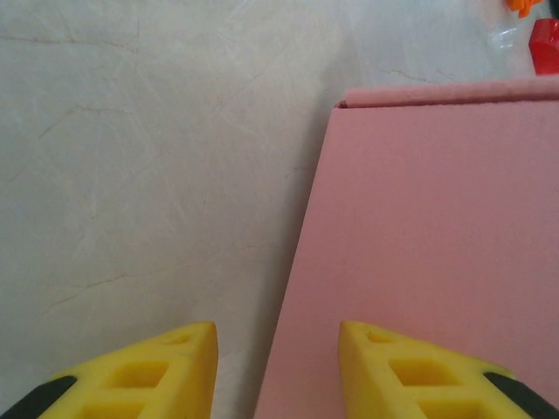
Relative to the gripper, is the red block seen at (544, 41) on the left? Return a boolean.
false
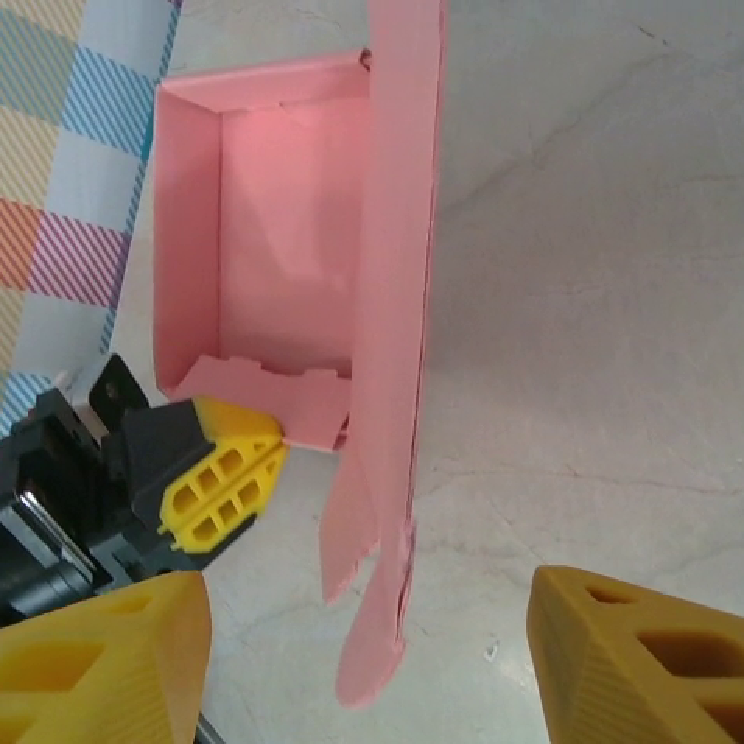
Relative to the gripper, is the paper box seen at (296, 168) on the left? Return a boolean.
true
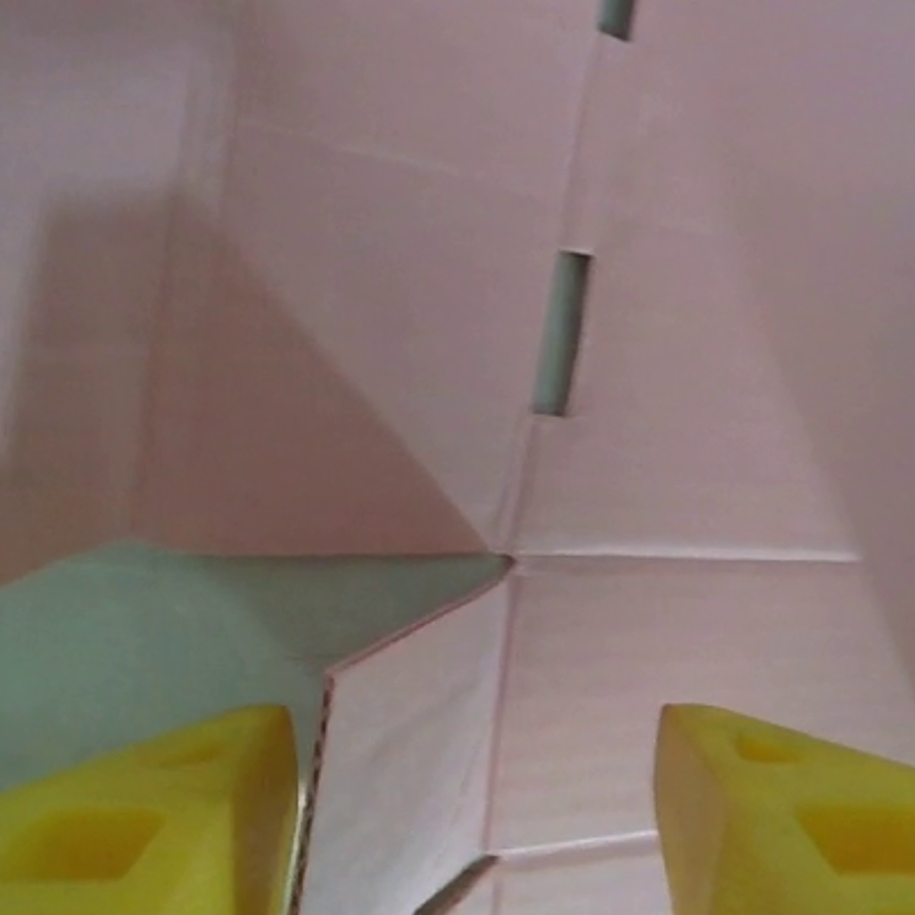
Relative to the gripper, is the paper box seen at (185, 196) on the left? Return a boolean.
true
